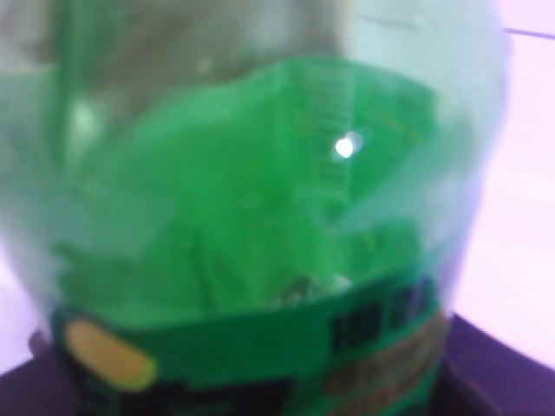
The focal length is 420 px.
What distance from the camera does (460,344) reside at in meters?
0.07

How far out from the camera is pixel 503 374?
0.06 meters

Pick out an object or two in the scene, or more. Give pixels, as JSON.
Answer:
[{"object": "sprite", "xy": [261, 217]}]

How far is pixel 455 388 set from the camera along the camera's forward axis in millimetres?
59

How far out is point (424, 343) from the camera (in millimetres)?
73

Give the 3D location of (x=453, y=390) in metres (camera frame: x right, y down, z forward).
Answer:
(0.024, 0.027, 0.059)

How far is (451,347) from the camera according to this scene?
7.2 cm

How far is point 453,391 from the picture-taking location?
0.06 metres

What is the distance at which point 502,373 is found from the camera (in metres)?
0.06

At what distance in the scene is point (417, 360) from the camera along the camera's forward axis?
0.07 meters

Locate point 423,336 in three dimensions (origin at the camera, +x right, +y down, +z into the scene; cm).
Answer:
(2.5, 2.5, 7.5)
